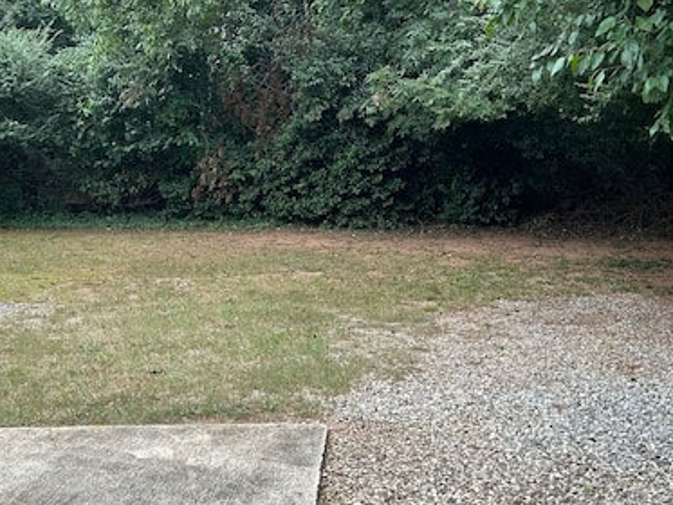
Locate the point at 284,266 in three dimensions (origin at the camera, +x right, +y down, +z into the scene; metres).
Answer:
(-0.59, 0.15, 9.26)

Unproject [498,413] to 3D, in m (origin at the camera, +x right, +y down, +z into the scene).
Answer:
(0.81, 0.81, 4.17)

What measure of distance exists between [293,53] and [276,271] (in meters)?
4.51

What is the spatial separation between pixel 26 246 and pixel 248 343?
20.4ft

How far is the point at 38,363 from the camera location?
5.03m

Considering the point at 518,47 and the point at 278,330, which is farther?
the point at 518,47

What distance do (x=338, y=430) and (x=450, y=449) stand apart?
553 millimetres

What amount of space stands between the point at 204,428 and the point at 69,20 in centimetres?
924

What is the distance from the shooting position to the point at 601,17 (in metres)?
4.48

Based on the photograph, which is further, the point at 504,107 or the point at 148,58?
the point at 148,58

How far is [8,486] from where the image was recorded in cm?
317

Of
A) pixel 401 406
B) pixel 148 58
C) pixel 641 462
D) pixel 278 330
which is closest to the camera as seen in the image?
pixel 641 462

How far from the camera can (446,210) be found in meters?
12.8

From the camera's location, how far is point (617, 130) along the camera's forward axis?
11280 millimetres

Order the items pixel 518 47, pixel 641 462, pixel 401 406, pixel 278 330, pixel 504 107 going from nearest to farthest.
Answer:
pixel 641 462 → pixel 401 406 → pixel 278 330 → pixel 518 47 → pixel 504 107

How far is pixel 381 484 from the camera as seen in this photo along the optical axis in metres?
3.30

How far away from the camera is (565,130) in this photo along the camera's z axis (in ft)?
39.0

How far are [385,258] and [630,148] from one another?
4.45 metres

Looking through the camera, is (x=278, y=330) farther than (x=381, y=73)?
No

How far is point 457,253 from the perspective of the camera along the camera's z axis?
34.1ft

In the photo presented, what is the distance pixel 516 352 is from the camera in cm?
547

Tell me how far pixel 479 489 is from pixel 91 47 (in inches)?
423

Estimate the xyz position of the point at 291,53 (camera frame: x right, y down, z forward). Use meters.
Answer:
(-0.67, -2.96, 12.10)
